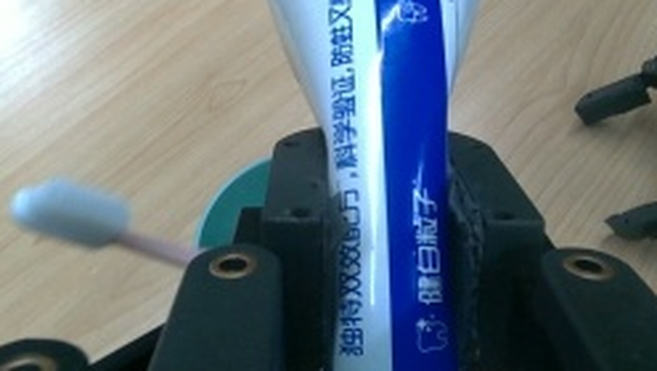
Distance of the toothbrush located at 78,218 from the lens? 0.151 meters
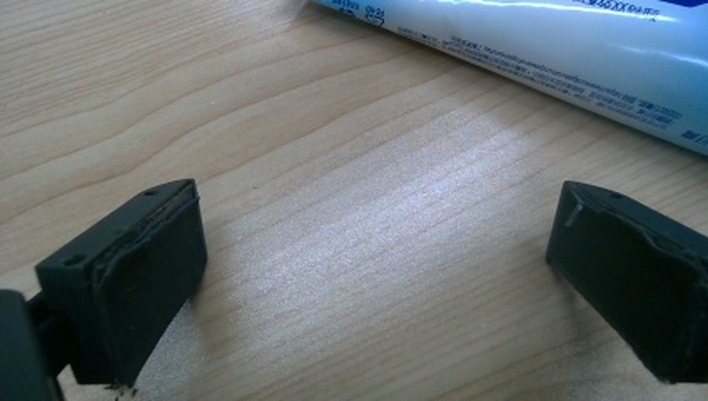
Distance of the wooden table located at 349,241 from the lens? 0.103 meters
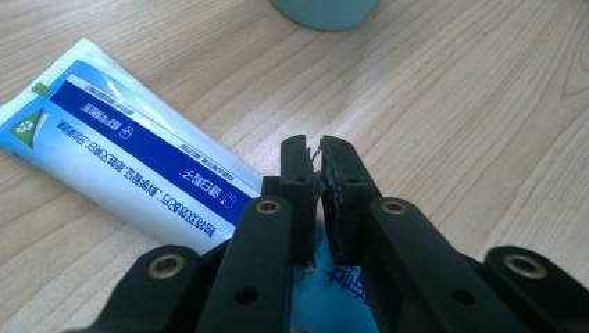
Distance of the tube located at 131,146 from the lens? 0.107 meters
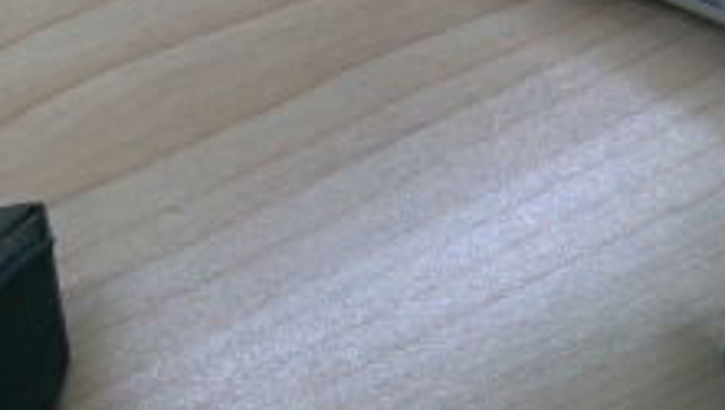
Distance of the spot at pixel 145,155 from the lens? 0.113 meters
